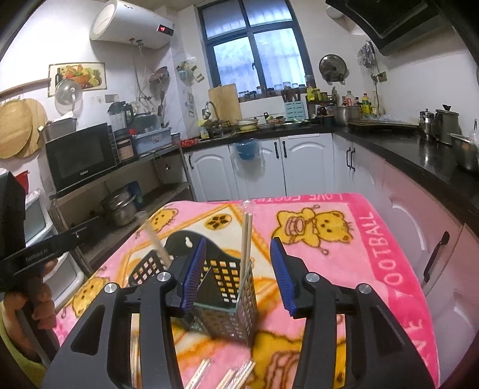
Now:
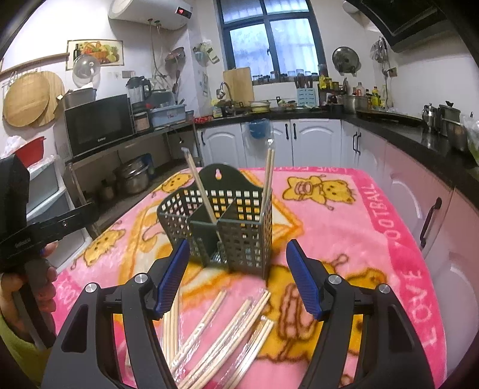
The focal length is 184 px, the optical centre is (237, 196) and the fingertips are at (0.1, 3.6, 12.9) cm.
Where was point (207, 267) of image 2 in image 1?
[190, 332]
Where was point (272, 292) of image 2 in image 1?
[256, 361]
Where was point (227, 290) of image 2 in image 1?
[210, 358]
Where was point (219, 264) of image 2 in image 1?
[201, 332]
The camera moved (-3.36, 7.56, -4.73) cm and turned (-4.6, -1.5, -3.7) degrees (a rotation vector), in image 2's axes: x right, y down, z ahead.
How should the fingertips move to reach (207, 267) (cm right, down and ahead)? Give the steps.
Same point in image 1: (190, 332)
Lens distortion: too large to triangulate
Estimated depth ≈ 30.5 cm
Right of the camera ≈ -5.3 cm
Down from the camera ≈ 12.6 cm
Offset = (right, down, depth) - fingertips = (-5.3, 12.6, 30.5) - (0.1, 3.6, 12.9) = (-5.4, 9.0, 17.6) cm
Would the fingertips close on that exact spot? no
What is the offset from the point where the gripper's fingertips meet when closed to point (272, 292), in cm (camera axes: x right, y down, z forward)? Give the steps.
Same point in image 1: (256, 361)
Lens distortion: too large to triangulate
Estimated depth ≈ 24.3 cm
Right of the camera ≈ 5.1 cm
Down from the camera ≈ 14.3 cm
Offset = (right, down, depth) - fingertips = (5.1, 14.3, 24.3) - (0.1, 3.6, 12.9) = (5.0, 10.7, 11.4) cm
Would the fingertips close on that exact spot? no
